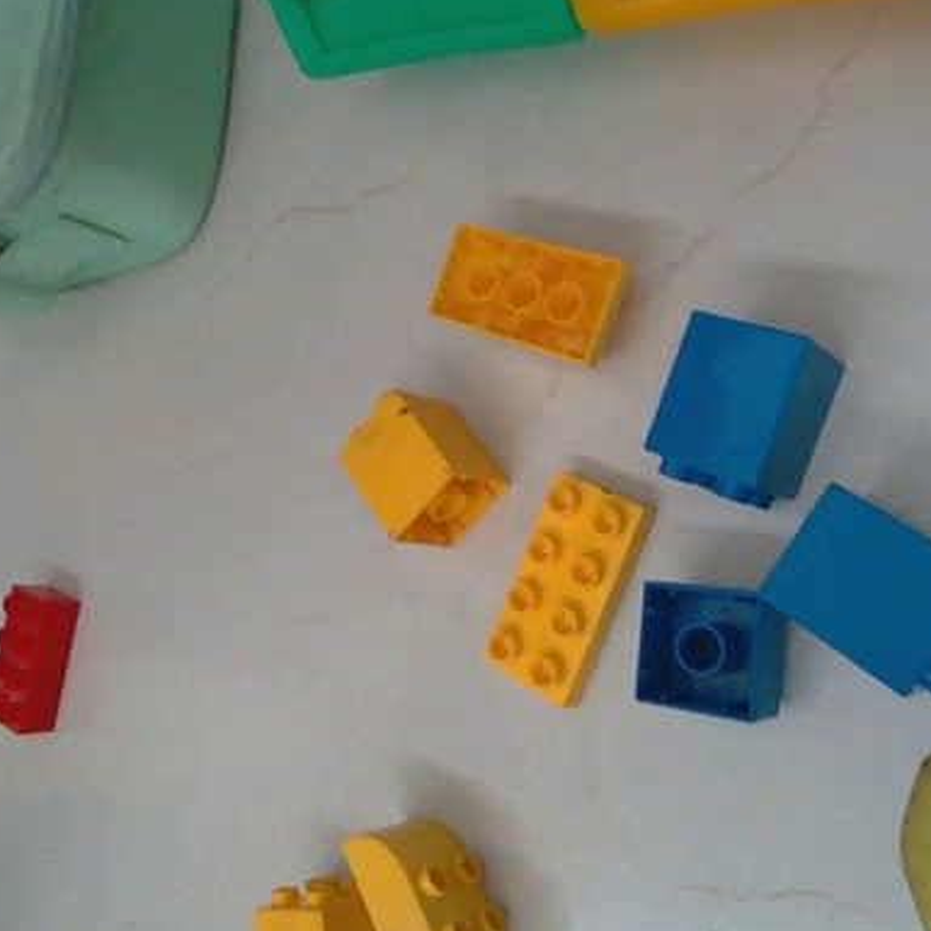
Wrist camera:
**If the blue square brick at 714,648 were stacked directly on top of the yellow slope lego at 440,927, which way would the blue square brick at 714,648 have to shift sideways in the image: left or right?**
left

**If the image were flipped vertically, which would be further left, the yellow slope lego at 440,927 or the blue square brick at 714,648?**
the yellow slope lego

